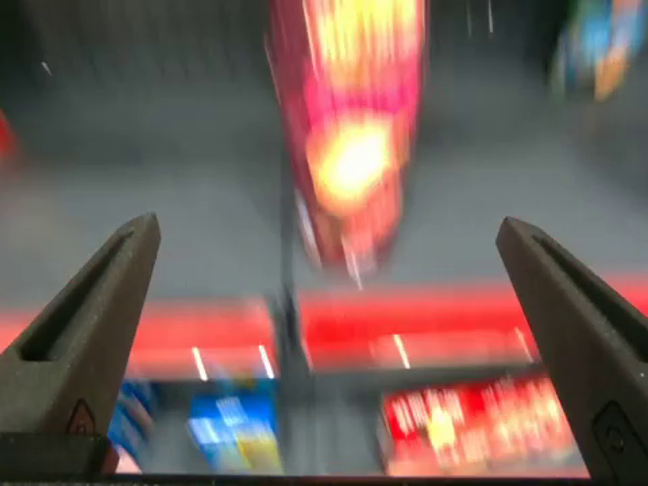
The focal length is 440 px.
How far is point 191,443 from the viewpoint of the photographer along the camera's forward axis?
2.131 feet

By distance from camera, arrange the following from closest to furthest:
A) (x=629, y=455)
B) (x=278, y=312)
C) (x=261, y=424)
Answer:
(x=629, y=455) < (x=278, y=312) < (x=261, y=424)

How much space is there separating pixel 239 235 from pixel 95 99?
0.27 metres

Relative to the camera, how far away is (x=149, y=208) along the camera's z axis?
1.152ft

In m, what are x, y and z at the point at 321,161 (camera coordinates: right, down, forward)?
(-0.001, -0.043, 0.232)

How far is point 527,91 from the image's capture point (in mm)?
440

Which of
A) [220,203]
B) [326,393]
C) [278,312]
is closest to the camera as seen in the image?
[278,312]

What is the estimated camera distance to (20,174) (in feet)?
1.27

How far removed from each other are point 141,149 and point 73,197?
0.08 meters

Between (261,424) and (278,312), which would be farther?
(261,424)

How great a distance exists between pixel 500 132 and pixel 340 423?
0.47m

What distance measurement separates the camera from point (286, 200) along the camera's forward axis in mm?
354

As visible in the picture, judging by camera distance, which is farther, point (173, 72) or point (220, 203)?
point (173, 72)

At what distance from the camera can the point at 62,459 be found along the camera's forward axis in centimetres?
5.7

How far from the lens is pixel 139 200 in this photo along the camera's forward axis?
0.36m

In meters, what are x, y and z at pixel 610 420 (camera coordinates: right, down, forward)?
(0.051, 0.032, 0.081)

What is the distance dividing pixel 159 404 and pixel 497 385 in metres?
0.50

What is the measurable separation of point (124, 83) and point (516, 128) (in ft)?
1.27

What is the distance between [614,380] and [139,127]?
44.8 cm

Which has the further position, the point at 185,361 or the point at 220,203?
the point at 220,203

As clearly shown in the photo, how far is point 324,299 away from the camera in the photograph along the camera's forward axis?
0.941 feet

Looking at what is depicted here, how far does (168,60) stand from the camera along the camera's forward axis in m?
0.44

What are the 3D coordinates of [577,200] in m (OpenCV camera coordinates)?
(0.184, -0.031, 0.331)
